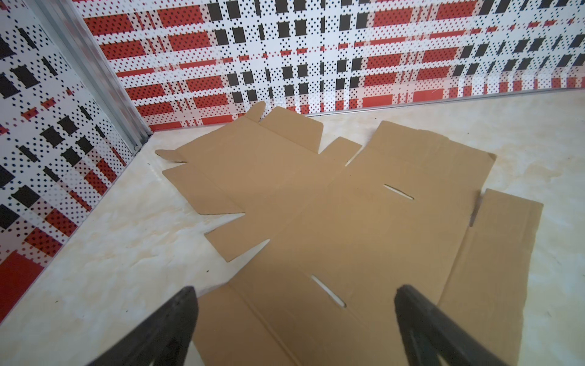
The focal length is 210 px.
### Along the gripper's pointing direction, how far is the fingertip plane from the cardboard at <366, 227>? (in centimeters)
Depth-wise, along the approach, the cardboard at <366, 227> lies in front of the fingers by 12.0 cm.

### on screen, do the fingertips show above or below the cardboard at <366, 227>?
The fingertips appear below the cardboard at <366, 227> in the image.

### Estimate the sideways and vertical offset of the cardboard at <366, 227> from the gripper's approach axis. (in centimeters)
The alignment correction needed for the cardboard at <366, 227> in the tool frame is 8.0 cm right and 5.8 cm down.

